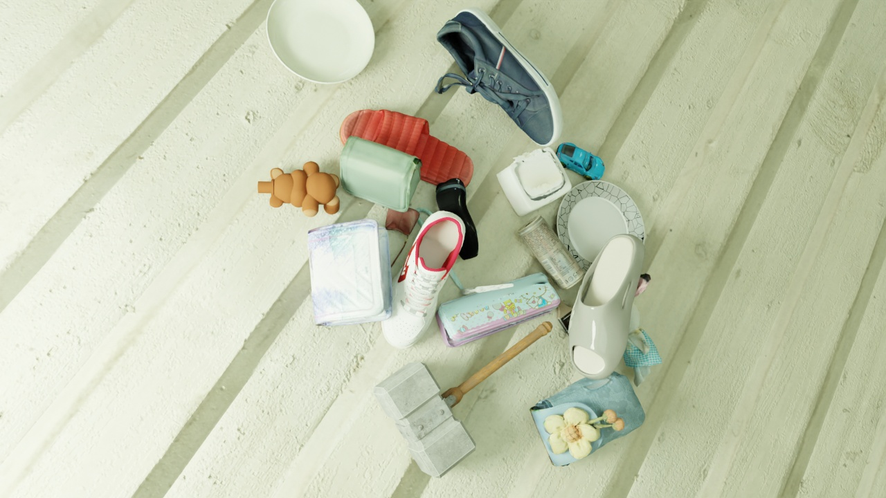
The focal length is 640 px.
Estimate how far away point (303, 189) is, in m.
0.99
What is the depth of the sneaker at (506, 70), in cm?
113.7
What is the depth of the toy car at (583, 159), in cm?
120.9
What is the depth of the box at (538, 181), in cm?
114.1
